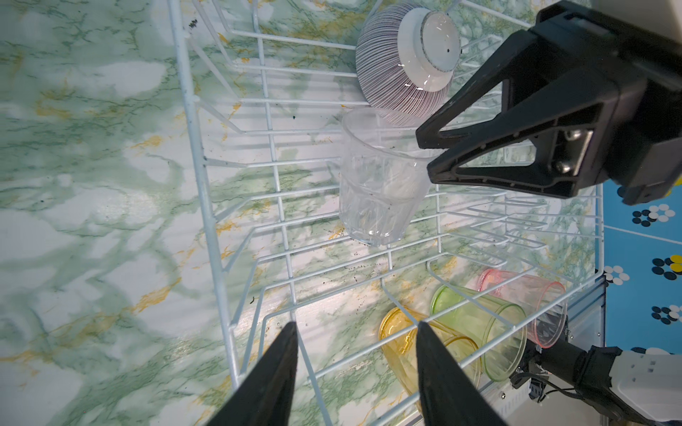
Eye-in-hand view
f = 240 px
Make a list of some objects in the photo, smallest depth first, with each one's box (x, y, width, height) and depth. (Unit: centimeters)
1. striped bowl: [356, 4, 105, 114], 20.8 cm
2. white wire dish rack: [168, 0, 435, 425], 22.8 cm

